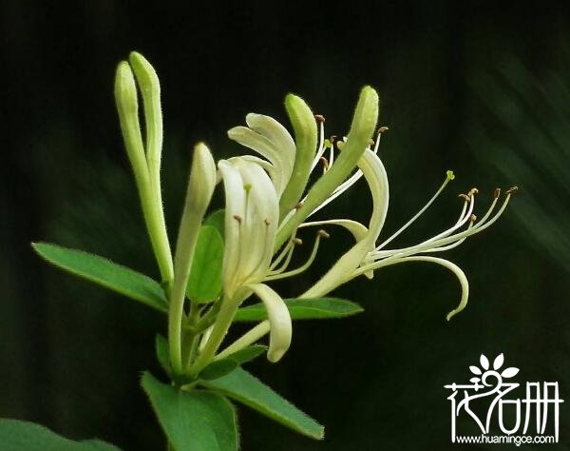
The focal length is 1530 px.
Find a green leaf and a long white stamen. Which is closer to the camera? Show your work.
Green leaf: pixel (105, 274), depth ≈ 22.7 cm
Long white stamen: pixel (430, 244), depth ≈ 25.9 cm
Compare the depths: 22.7 < 25.9
Answer: green leaf
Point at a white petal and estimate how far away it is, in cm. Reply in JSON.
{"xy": [232, 222], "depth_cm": 21.5}
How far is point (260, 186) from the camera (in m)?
0.21
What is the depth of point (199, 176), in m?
0.21
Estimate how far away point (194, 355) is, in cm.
23.9
